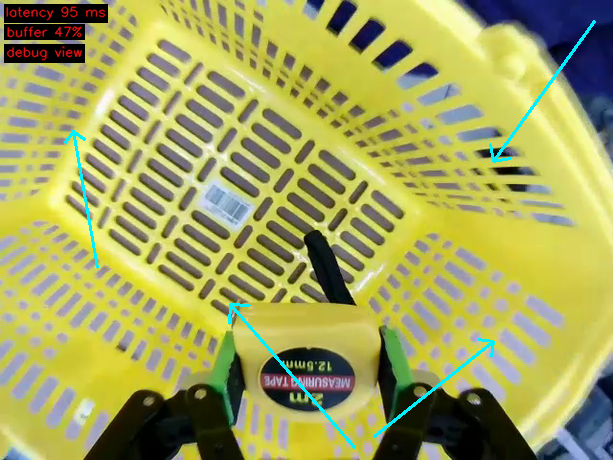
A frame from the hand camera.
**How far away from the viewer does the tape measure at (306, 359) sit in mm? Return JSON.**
{"estimate_mm": 121}

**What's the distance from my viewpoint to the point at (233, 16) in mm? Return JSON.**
{"estimate_mm": 159}

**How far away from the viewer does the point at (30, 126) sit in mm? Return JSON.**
{"estimate_mm": 175}

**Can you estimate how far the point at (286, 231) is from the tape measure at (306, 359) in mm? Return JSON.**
{"estimate_mm": 164}

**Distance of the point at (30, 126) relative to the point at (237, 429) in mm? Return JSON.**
{"estimate_mm": 252}

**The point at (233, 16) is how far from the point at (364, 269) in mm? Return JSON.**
{"estimate_mm": 215}

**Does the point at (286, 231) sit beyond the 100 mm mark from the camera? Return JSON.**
{"estimate": true}

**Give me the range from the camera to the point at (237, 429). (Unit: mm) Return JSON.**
{"estimate_mm": 209}

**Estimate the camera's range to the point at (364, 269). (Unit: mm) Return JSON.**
{"estimate_mm": 290}

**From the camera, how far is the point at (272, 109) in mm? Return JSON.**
{"estimate_mm": 252}

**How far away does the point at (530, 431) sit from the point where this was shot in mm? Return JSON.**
{"estimate_mm": 123}

